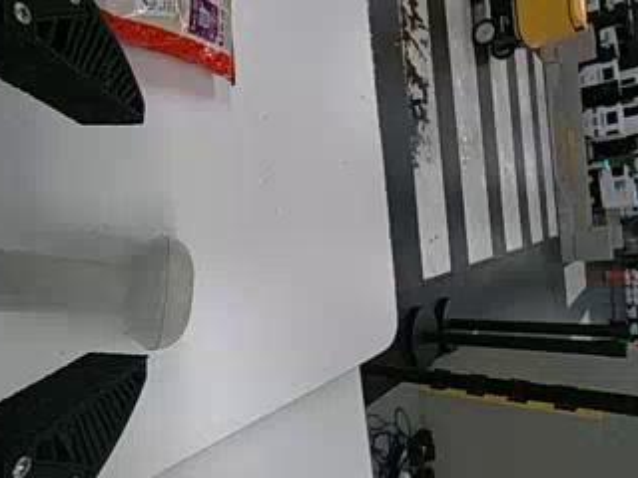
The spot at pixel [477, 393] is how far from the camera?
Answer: Roughly 207 centimeters.
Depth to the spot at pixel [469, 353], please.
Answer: Roughly 236 centimeters.
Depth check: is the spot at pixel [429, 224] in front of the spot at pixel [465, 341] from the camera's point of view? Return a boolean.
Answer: False
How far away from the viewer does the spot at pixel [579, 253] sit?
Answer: Roughly 566 centimeters.
